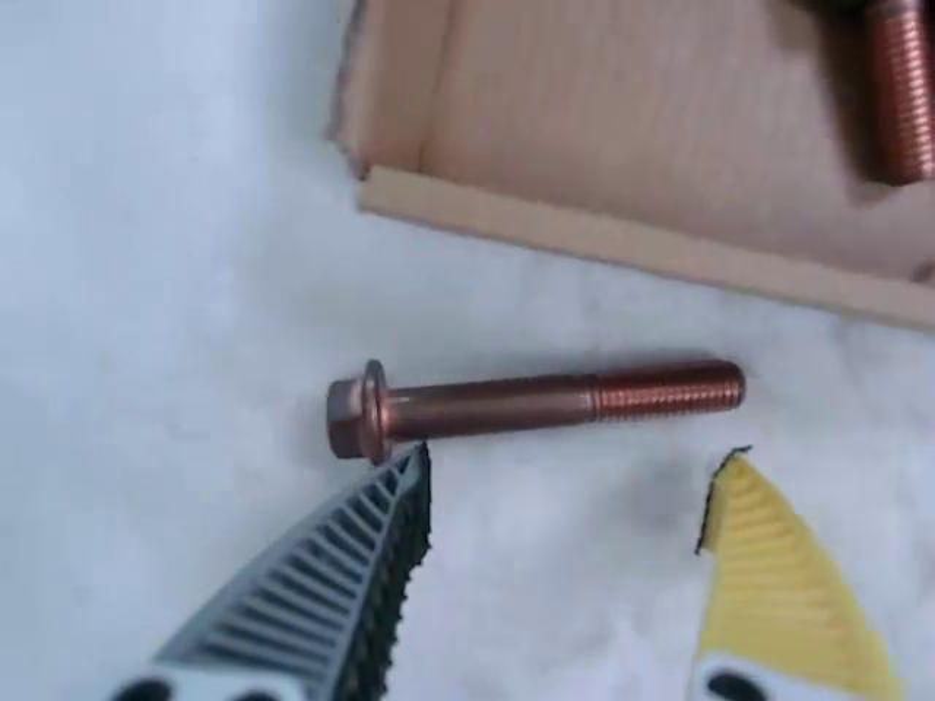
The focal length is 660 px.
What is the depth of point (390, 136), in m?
0.140
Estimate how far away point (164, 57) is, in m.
0.142
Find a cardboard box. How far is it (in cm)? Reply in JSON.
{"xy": [628, 249], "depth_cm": 12.8}
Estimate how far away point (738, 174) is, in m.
0.164
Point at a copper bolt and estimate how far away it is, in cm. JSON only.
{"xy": [533, 406], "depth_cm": 15.3}
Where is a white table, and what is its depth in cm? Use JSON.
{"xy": [159, 221], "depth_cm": 14.6}
